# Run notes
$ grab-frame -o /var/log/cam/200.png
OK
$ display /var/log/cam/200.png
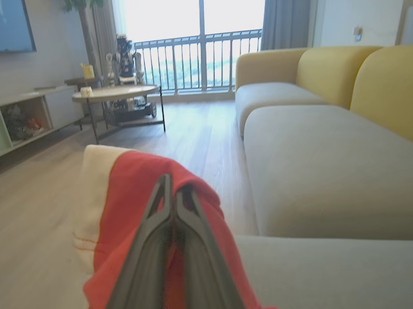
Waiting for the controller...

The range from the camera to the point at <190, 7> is 3.22 m.
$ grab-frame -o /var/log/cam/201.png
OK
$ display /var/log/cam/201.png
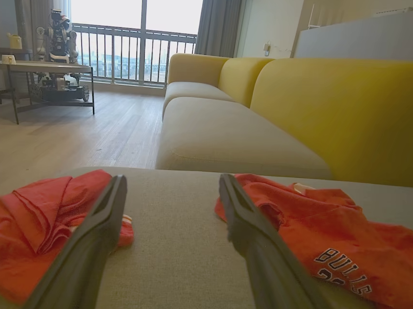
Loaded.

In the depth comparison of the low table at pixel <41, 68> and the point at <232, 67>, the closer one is the low table at pixel <41, 68>.
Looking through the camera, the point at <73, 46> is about 2.37 m away.
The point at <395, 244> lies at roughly 0.35 m from the camera.
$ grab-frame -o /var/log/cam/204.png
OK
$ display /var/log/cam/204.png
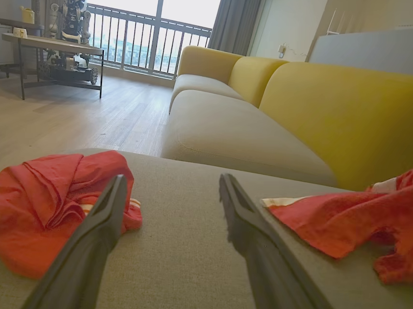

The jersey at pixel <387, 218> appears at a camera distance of 0.36 m.
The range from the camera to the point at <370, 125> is 0.78 m.
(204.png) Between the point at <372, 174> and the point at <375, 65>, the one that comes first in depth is the point at <372, 174>.
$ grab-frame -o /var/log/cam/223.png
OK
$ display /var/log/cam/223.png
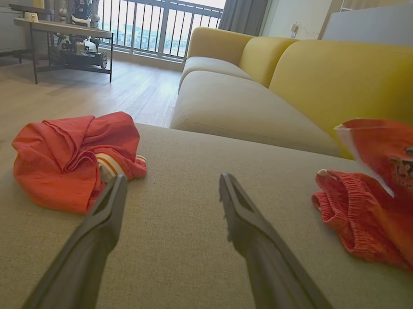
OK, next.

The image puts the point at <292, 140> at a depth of 0.84 m.
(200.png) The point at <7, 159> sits 1.85 m from the camera.
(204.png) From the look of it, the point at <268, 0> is 2.94 m from the camera.
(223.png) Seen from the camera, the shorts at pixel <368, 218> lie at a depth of 0.31 m.
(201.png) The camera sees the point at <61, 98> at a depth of 2.37 m.
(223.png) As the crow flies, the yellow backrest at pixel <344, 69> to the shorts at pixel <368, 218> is 0.83 m.
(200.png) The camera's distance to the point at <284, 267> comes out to 0.41 m.
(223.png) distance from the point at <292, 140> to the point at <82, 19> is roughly 2.58 m
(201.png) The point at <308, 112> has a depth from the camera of 1.02 m.
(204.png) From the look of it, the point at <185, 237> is 0.31 m from the camera.
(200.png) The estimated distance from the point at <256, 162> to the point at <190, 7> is 3.07 m.
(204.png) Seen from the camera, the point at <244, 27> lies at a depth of 3.27 m.
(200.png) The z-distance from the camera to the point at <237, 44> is 3.33 m.
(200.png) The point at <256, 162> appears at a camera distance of 1.03 m.
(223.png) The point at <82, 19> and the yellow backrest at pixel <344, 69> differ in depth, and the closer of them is the yellow backrest at pixel <344, 69>.
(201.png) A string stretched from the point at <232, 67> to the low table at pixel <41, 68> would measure 1.61 m.
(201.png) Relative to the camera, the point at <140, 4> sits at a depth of 3.18 m.
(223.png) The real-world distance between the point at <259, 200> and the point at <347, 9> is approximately 1.87 m.
